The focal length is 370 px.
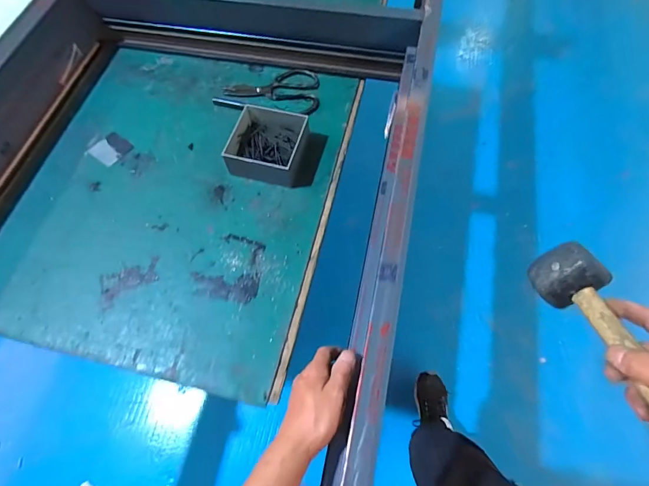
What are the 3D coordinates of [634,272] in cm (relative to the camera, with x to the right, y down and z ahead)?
(112.7, 10.7, 134.8)

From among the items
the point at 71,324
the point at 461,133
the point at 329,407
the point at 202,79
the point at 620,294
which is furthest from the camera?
the point at 461,133

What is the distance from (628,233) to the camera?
137.1cm

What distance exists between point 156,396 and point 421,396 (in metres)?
0.848

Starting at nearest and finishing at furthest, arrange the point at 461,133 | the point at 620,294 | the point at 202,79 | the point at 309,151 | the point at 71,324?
1. the point at 71,324
2. the point at 309,151
3. the point at 202,79
4. the point at 620,294
5. the point at 461,133

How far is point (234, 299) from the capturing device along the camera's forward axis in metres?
0.579

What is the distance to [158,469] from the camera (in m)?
1.141

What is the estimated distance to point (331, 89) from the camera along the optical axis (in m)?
0.768

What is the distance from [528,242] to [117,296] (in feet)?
4.381

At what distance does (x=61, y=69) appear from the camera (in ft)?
2.609

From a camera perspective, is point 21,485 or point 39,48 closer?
point 39,48

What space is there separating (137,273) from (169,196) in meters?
0.151

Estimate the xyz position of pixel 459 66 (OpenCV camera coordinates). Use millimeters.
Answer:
(658, -863, 1814)

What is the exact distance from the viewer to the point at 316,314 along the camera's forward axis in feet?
3.141

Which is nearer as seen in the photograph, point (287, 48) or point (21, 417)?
point (287, 48)

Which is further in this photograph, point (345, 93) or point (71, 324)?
point (345, 93)

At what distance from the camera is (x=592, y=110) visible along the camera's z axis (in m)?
1.573

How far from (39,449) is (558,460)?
63.75 inches

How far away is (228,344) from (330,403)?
0.207 m

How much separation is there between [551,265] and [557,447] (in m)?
1.024

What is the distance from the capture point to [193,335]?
558mm

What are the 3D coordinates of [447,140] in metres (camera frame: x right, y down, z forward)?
(0.517, -0.430, 1.555)

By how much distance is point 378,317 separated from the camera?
44.2 centimetres
